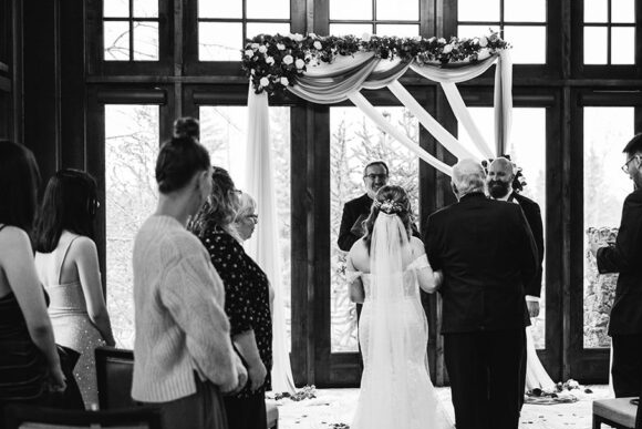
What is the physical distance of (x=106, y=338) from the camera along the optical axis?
15.2 ft

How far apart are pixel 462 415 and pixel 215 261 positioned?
80.6 inches

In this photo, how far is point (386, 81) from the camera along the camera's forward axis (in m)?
8.97

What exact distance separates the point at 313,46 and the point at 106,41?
184 centimetres

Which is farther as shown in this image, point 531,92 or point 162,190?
point 531,92

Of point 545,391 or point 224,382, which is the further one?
point 545,391

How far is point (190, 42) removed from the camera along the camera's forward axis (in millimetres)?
9394

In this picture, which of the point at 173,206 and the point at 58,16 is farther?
the point at 58,16

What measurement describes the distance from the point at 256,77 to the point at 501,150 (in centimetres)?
213

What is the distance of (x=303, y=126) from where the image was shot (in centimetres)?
940

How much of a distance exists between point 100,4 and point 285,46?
5.60 ft

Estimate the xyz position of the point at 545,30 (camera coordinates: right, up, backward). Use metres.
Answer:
(1.99, 1.64, -9.49)

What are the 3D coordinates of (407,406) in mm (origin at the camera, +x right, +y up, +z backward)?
(376, -830, -4622)

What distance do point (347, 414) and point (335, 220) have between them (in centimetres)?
199

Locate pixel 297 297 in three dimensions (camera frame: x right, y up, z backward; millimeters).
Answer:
(-203, -717, -9303)

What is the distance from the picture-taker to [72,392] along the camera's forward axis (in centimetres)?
418

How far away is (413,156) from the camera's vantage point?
9.50 metres

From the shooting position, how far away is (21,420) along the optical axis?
267 centimetres

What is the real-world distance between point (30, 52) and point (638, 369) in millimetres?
5852

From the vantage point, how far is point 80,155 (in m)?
9.27

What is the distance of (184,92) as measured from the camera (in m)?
9.38
